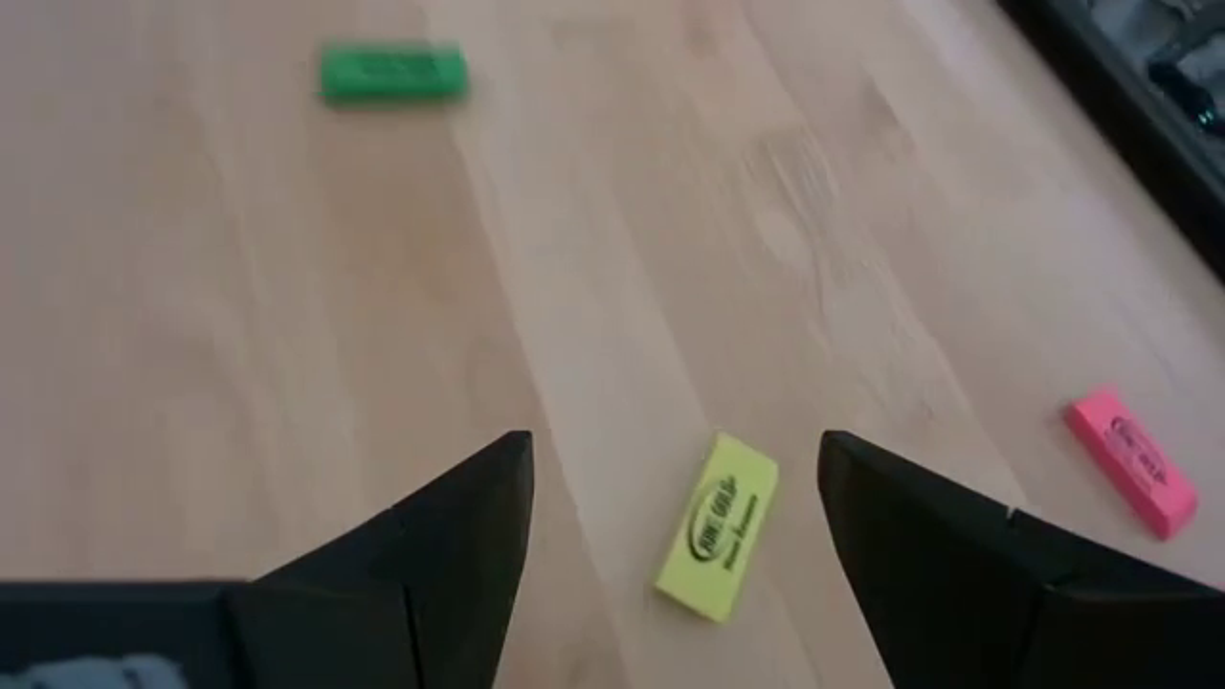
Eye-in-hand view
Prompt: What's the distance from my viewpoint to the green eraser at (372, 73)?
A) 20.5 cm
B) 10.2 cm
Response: A

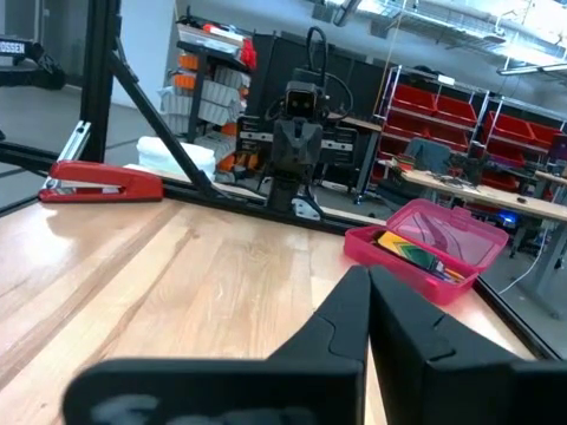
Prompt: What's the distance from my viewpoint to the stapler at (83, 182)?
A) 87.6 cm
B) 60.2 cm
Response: B

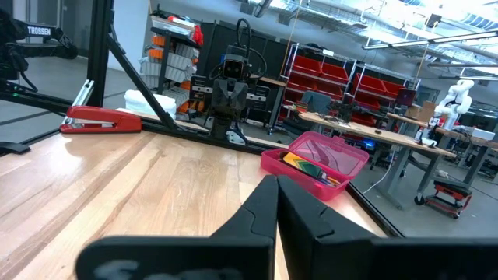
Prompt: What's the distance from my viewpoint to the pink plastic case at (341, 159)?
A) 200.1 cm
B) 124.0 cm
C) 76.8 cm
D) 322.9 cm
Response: C

